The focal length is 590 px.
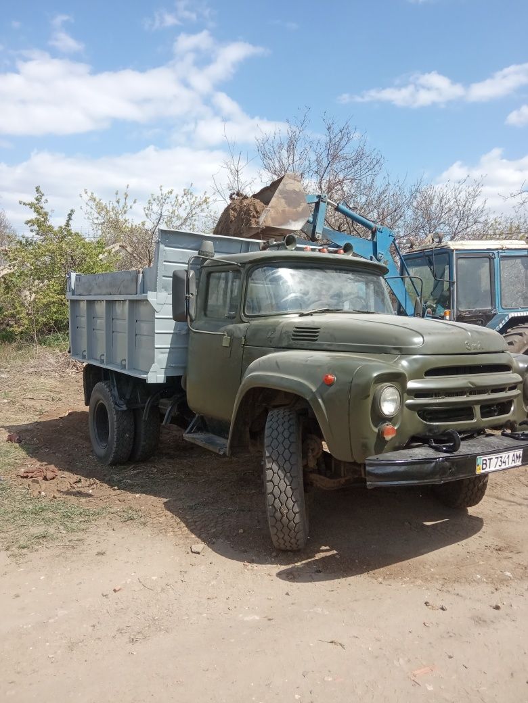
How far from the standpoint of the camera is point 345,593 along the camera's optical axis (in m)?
3.59

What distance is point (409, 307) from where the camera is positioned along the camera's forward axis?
359 inches

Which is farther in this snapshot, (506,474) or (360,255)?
(360,255)

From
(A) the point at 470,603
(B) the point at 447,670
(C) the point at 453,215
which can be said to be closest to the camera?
(B) the point at 447,670

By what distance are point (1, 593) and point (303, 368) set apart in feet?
7.66

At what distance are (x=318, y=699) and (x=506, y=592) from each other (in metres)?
1.55

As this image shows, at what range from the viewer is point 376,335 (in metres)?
3.92

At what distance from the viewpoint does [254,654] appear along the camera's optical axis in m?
2.93

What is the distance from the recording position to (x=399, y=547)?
423 centimetres

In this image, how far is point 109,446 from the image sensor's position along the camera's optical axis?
254 inches

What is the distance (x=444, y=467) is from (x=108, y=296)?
4205 mm

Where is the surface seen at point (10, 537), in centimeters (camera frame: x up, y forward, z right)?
(-141, 451, -192)

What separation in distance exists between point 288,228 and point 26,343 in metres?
9.54

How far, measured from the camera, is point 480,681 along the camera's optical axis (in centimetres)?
270

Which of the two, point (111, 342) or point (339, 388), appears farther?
point (111, 342)

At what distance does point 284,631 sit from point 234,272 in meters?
2.88

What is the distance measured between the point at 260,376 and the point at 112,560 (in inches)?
64.5

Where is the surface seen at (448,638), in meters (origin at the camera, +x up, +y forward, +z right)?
(-1.48, 3.05, 0.95)

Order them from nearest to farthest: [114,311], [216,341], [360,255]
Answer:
[216,341] < [114,311] < [360,255]

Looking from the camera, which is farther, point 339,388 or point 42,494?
point 42,494

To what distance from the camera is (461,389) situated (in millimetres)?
3809

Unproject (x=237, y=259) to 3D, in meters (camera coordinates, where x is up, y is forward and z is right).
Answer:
(0.77, 4.97, -0.22)

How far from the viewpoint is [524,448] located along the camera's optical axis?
12.6 ft
